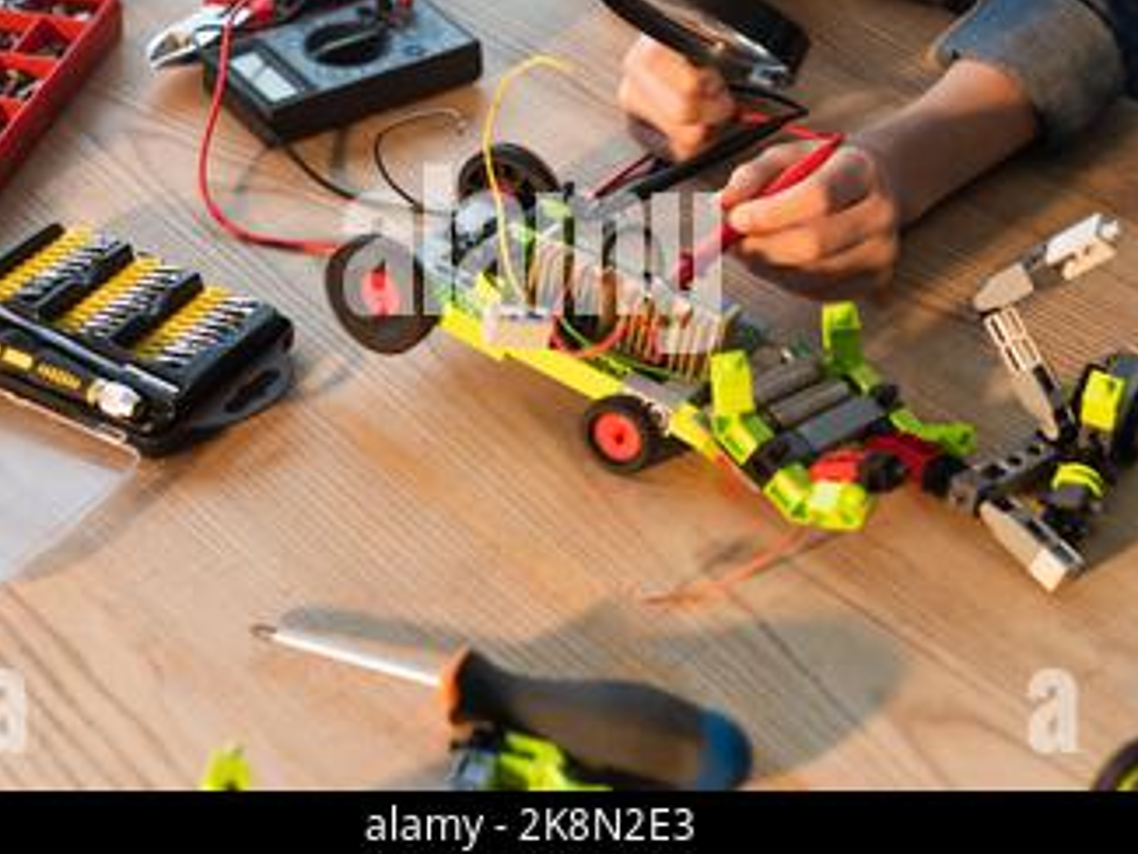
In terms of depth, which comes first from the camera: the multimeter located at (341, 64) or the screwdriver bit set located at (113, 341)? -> the screwdriver bit set
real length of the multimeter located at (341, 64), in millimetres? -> 133 mm
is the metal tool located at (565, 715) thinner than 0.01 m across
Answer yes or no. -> no
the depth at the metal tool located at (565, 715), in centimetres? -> 94.4 cm
